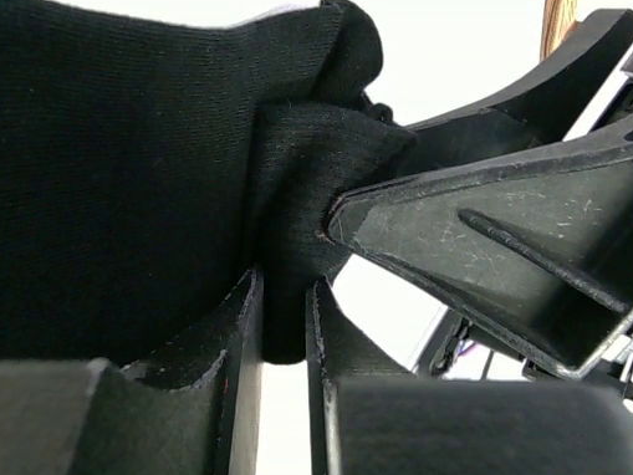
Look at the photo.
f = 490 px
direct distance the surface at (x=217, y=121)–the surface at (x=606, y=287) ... 11.1 centimeters
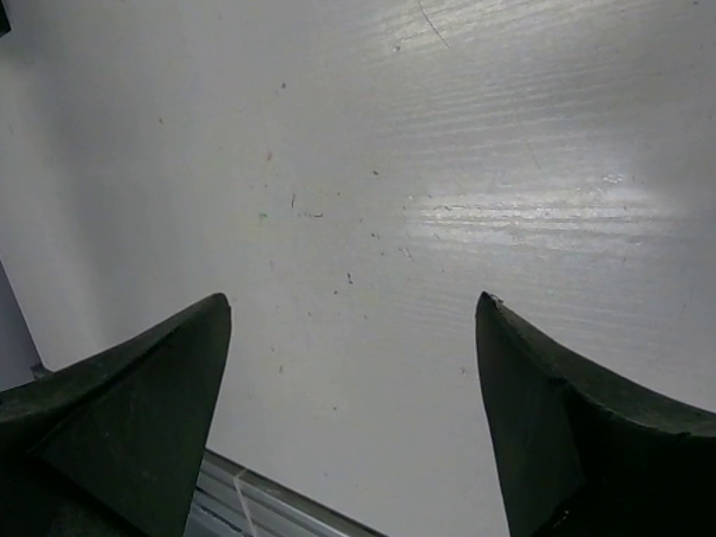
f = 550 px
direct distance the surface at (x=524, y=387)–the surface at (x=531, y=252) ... 12.4 centimeters
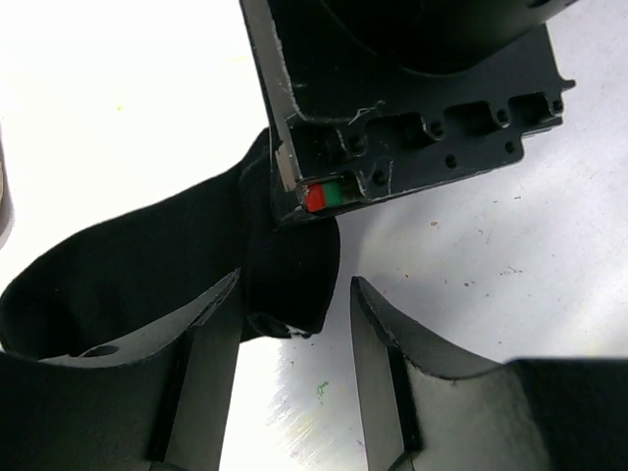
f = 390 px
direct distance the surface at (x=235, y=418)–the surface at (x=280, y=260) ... 9.1 centimeters
